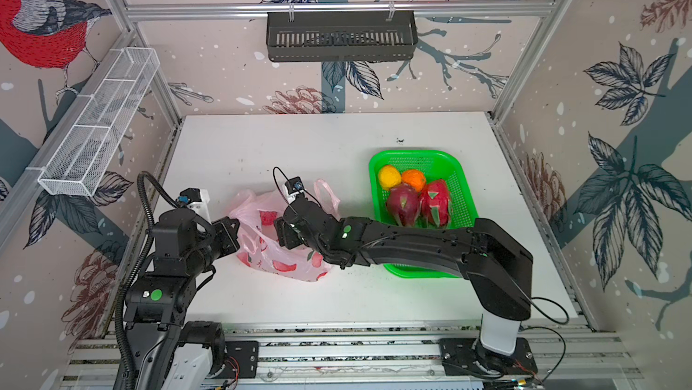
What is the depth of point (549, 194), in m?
1.001
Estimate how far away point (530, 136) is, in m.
1.111
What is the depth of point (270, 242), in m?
0.748
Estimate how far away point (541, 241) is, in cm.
94.0
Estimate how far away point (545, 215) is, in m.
1.031
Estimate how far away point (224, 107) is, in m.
1.266
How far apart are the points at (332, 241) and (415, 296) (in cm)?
35.1
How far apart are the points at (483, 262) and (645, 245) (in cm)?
51.4
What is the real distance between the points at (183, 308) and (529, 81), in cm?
118.6
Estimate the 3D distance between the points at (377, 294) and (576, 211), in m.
0.571
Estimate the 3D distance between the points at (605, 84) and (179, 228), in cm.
96.4
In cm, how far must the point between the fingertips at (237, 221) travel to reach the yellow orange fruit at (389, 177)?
46.2
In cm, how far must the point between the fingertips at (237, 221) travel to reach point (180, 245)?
22.0
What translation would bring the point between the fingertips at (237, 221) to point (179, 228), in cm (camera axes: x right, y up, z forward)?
-3.8, 3.9, -21.8
